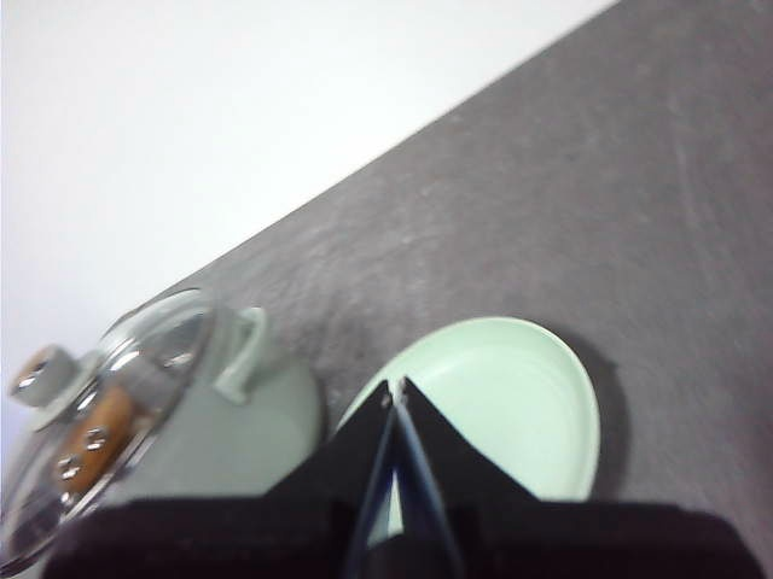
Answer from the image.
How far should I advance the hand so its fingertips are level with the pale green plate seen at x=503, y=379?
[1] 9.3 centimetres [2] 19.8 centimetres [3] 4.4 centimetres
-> 2
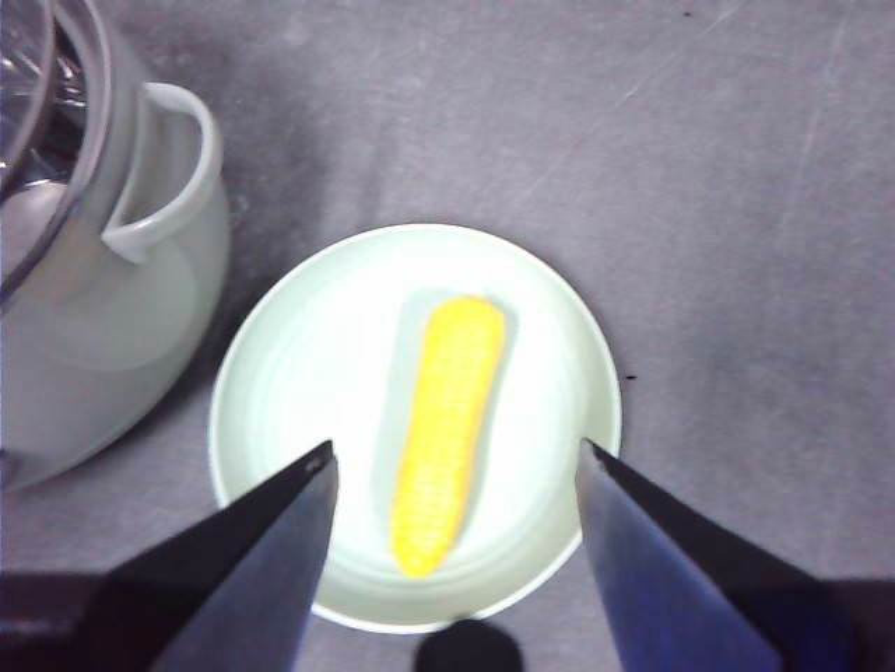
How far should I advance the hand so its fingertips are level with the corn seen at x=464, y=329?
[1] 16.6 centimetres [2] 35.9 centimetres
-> 1
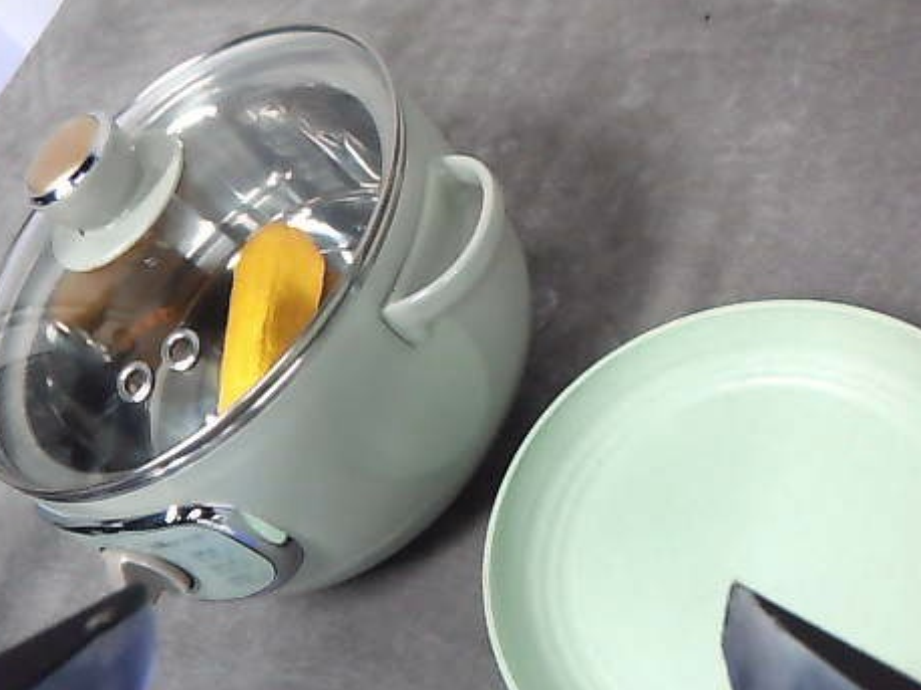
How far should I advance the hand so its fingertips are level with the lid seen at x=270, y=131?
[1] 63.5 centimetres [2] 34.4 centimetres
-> 2
